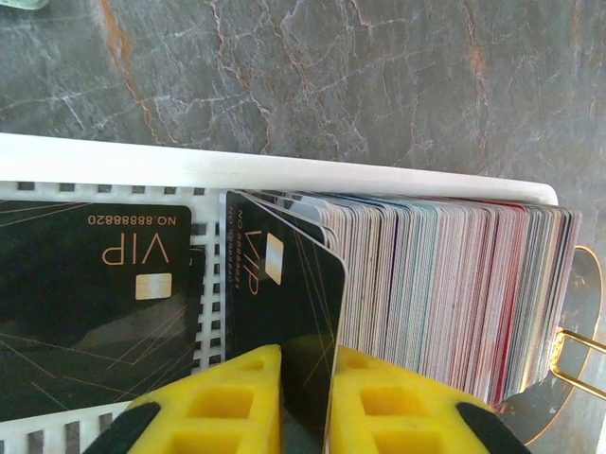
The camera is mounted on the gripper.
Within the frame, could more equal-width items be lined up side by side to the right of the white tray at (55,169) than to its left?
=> Yes.
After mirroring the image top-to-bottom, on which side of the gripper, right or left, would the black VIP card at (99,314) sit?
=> Left.
